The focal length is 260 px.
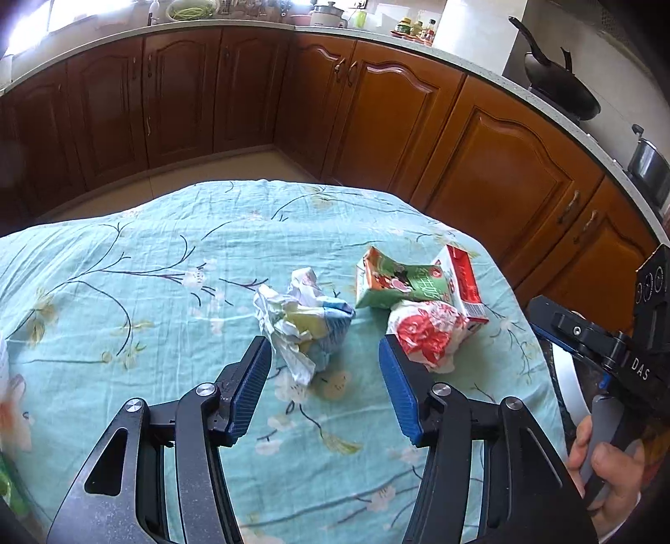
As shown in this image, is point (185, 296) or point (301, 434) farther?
point (185, 296)

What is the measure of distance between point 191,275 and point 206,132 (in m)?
1.197

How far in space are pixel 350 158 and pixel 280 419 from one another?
0.996m

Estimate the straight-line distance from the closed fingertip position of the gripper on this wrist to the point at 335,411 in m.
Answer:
0.071

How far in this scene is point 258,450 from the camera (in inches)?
5.34

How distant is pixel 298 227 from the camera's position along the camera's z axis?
0.279m

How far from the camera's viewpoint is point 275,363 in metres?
0.180

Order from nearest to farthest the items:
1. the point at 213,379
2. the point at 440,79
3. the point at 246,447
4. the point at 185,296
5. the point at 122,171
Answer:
the point at 246,447, the point at 213,379, the point at 185,296, the point at 440,79, the point at 122,171

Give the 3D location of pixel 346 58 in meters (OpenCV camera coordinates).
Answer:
(0.094, -0.833, 0.730)

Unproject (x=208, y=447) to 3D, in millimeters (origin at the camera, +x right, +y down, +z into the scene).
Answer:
(-30, 45, 52)

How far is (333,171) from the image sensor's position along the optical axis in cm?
107.0

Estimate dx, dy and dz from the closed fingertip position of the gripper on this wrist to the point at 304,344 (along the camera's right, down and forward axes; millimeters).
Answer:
(-12, 11, 36)

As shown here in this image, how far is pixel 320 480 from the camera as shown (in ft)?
0.427

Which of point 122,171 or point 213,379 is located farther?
point 122,171

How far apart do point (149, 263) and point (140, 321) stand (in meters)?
0.062

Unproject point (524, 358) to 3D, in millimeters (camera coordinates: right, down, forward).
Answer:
(240, 98, 225)

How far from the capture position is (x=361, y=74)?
2.396ft

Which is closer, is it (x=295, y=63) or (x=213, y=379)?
(x=213, y=379)

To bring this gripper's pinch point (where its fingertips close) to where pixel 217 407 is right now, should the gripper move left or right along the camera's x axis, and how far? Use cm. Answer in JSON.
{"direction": "left", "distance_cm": 3.4}

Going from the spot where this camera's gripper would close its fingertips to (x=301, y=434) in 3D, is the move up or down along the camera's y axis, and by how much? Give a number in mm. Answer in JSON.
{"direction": "down", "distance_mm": 72}

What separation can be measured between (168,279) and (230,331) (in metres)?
0.077

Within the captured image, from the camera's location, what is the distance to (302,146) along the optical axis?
115.8 cm

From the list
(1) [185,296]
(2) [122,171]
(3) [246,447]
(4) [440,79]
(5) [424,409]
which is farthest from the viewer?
(2) [122,171]

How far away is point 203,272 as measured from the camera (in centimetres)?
21.4

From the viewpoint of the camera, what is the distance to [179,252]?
0.220 meters

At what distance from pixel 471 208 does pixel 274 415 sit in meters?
0.750
